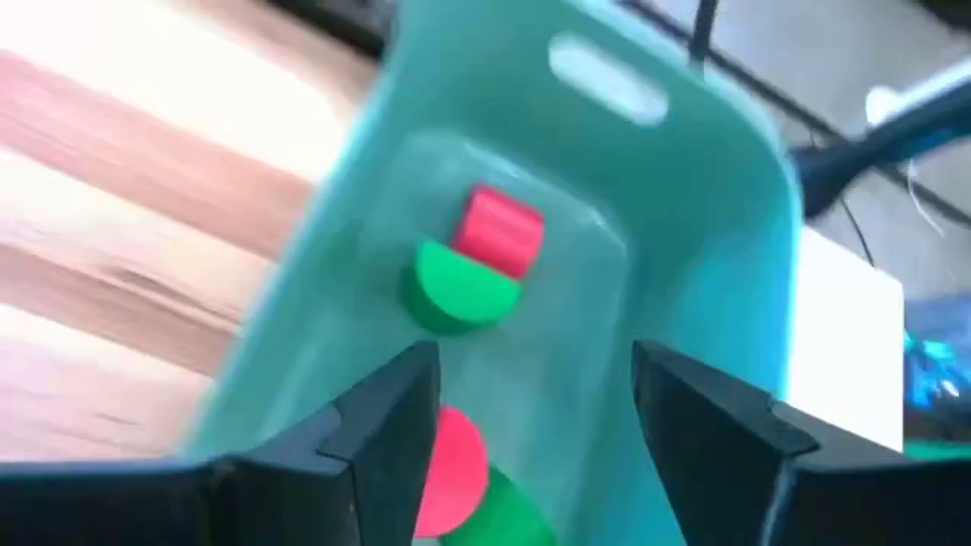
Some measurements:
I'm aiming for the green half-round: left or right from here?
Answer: Left, as far as I can tell.
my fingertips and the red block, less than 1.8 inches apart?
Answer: no
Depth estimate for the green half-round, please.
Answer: It's 6.9 inches away.
